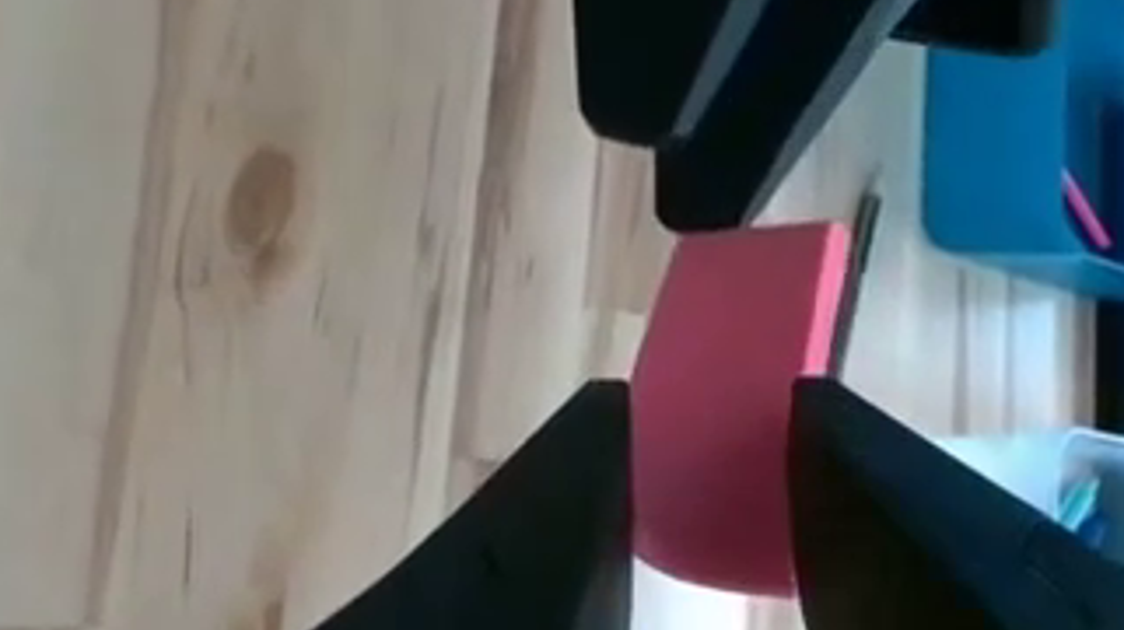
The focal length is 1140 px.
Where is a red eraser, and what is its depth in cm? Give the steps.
Position in the image: (744, 320)
Edges: (696, 581), (755, 229)
Span in pixels = √((755 − 696)² + (581 − 229)²) = 357 px
Physical span ≈ 3.5 cm
Distance = focal length × physical span / span in pixels = 1140 × 3.5 / 357 = 11.2 cm
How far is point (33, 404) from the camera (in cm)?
24.3
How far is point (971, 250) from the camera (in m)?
0.476
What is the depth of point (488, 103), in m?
0.334
